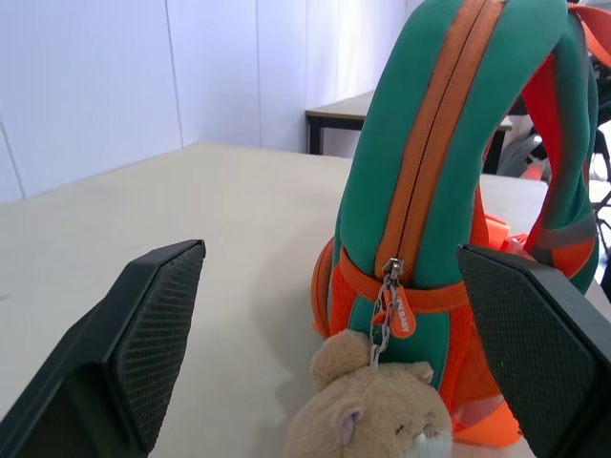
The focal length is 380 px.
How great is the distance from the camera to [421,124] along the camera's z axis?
14.3 centimetres

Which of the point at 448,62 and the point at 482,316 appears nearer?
the point at 482,316

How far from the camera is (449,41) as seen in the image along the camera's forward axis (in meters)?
0.138

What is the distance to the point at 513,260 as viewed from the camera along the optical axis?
0.083 m

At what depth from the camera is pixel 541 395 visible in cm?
6.7

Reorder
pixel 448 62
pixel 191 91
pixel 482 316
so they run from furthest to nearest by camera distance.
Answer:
pixel 191 91 → pixel 448 62 → pixel 482 316

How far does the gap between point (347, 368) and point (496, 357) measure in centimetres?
9.1

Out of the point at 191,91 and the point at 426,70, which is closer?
the point at 426,70

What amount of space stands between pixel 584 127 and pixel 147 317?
0.177 metres

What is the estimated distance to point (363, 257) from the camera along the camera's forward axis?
0.558 feet

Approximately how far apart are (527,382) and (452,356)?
10.5cm

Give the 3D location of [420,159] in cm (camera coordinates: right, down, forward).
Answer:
(4.5, -2.7, 14.6)

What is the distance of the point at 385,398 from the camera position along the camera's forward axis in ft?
0.480

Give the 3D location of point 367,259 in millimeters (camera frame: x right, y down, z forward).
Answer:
(28, 13, 169)

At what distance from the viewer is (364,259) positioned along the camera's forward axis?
170 millimetres

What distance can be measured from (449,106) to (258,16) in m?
0.889

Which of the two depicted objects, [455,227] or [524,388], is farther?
[455,227]

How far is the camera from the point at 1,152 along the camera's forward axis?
0.516m

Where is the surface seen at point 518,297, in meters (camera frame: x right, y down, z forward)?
(0.043, 0.013, 0.075)

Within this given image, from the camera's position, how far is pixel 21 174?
0.542 m

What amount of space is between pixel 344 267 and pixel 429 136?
0.071 meters

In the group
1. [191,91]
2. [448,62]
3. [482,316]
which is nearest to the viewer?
[482,316]

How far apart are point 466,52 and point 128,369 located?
14.5cm
